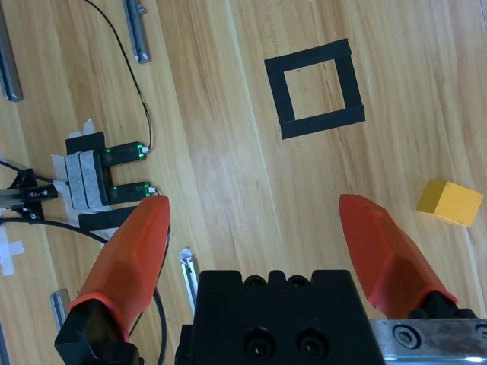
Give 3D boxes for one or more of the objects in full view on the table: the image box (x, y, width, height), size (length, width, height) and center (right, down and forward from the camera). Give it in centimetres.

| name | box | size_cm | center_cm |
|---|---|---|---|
| yellow block | [417, 181, 66, 46] | [4.6, 4.0, 4.0] | [22.9, 2.3, 33.4] |
| black metal bracket | [7, 169, 51, 51] | [6.0, 5.9, 1.8] | [-29.0, 1.8, 39.8] |

